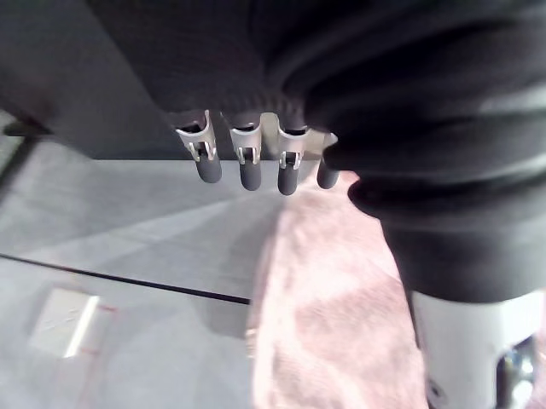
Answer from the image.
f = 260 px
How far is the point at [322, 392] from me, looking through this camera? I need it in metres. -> about 0.189 m
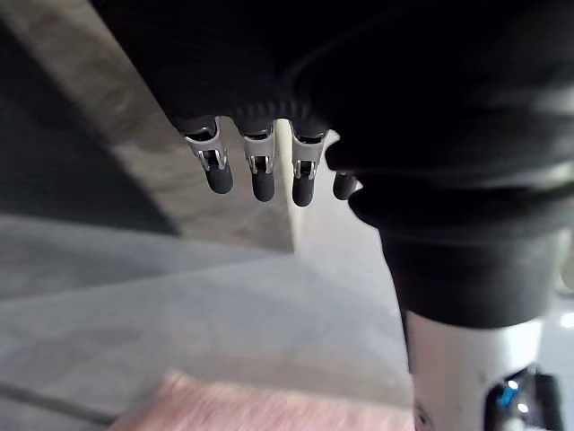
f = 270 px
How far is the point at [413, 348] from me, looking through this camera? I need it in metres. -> about 0.065 m
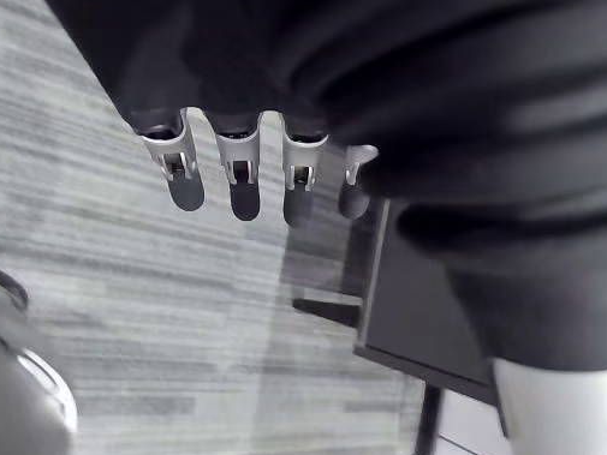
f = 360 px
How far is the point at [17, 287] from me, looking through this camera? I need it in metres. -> about 0.454 m
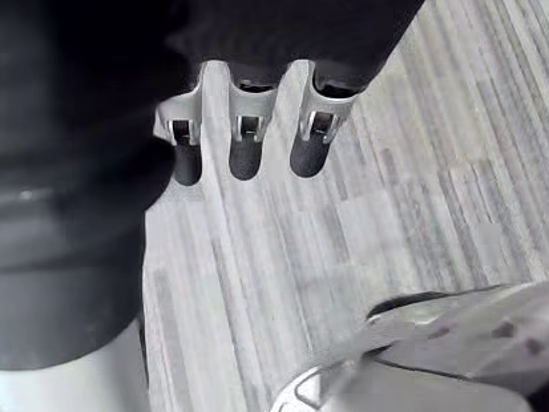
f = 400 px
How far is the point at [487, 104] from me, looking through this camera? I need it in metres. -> about 0.594 m
